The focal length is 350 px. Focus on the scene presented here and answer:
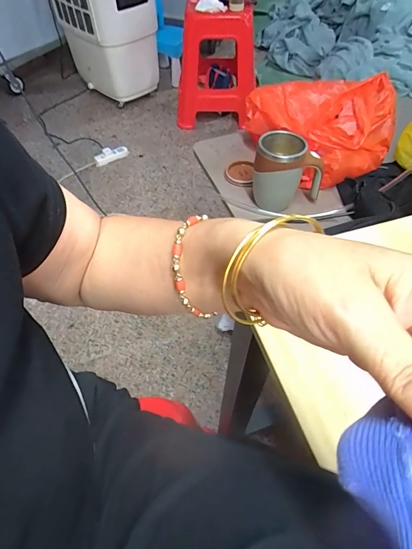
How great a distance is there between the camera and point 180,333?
1133 millimetres

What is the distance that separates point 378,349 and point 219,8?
1761 millimetres

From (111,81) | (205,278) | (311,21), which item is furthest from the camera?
(311,21)

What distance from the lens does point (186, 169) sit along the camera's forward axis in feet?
5.166

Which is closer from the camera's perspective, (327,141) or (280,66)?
(327,141)

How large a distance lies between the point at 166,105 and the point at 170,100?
4.3 centimetres

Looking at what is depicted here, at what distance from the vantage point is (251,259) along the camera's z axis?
166 mm

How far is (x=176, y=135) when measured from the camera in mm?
1761

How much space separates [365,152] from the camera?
722mm

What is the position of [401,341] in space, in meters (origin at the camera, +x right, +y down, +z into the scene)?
(0.071, 0.024, 0.126)

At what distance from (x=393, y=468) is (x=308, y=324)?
5.6cm

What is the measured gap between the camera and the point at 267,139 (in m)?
0.651

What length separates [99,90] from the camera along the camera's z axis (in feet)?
6.226

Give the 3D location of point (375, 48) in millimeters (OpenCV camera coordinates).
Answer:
(708, -946, 1446)

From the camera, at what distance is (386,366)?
0.123 metres

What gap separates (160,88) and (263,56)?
69.1 centimetres

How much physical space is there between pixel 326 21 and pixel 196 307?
2656mm

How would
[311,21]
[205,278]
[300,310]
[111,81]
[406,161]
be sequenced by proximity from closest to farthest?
[300,310]
[205,278]
[406,161]
[111,81]
[311,21]

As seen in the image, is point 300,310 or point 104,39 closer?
point 300,310

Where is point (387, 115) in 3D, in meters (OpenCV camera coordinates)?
(0.349, -0.306, 0.666)

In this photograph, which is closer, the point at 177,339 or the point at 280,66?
the point at 177,339

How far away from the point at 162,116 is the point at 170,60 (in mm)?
384

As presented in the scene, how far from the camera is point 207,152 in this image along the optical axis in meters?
0.837
